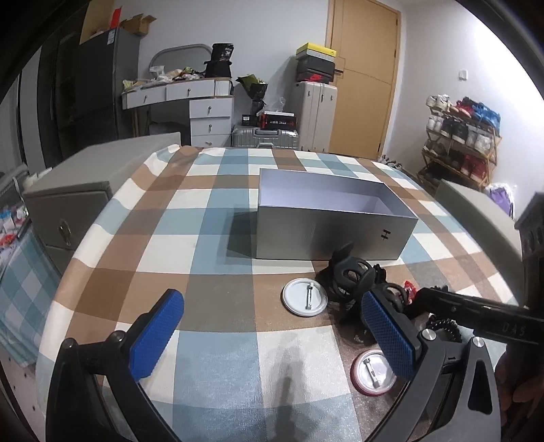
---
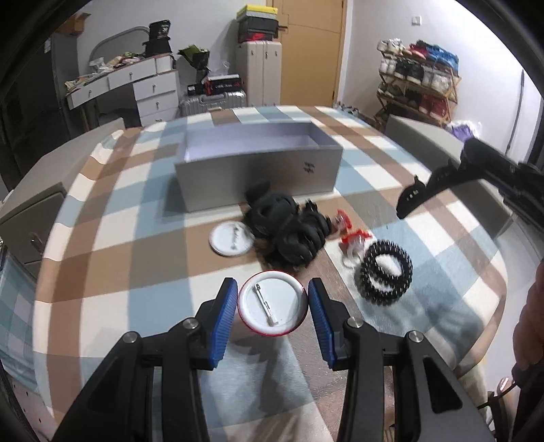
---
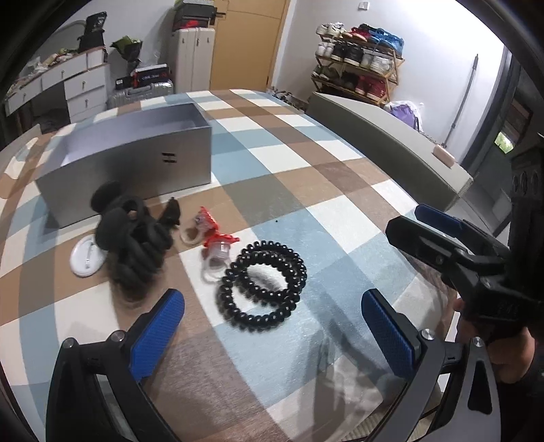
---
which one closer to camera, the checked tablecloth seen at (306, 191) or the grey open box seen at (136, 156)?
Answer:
the grey open box
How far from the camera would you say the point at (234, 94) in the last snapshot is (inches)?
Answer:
around 18.5 in
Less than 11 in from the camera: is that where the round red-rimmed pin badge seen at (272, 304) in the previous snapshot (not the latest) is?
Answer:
yes
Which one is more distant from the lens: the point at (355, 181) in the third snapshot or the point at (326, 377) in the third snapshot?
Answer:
the point at (355, 181) in the third snapshot
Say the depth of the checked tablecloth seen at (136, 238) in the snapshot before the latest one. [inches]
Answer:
around 7.7 in
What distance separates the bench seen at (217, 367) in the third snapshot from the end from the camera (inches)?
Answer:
around 5.0 in
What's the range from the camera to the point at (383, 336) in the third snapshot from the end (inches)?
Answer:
around 3.1 in
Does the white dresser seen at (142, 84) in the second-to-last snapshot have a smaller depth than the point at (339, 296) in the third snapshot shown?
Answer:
no
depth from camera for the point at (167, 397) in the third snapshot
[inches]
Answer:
around 3.3 in
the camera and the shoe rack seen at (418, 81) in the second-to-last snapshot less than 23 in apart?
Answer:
no
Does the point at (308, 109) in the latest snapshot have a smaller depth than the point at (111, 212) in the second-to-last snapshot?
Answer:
no
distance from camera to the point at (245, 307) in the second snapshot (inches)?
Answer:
around 4.5 in
